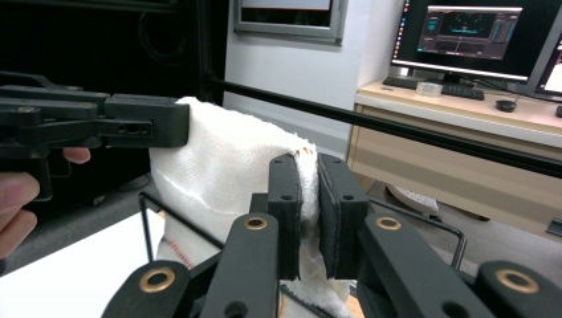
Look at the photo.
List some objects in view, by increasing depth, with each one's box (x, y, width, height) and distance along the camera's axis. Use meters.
black computer mouse: [496, 99, 21, 14], 1.041 m
wooden desk: [347, 82, 215, 159], 1.051 m
black keyboard: [383, 77, 101, 24], 1.234 m
computer monitor: [391, 0, 171, 82], 1.303 m

